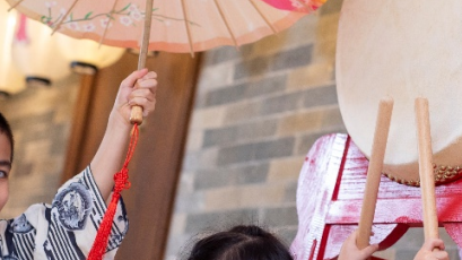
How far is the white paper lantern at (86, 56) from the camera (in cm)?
418.0
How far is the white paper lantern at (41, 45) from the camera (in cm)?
444.5
